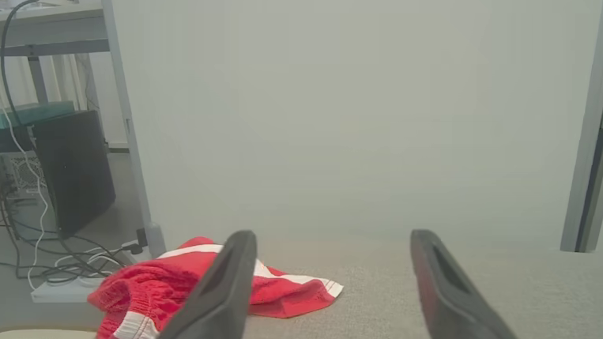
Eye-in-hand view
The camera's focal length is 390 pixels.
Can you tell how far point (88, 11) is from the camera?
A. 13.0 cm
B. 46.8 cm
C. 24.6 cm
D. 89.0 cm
D.

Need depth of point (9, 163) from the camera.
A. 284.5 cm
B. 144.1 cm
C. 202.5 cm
B.

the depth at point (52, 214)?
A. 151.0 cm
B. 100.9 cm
A.

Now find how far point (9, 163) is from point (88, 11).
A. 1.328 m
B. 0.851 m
B.

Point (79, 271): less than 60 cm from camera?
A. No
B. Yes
A.

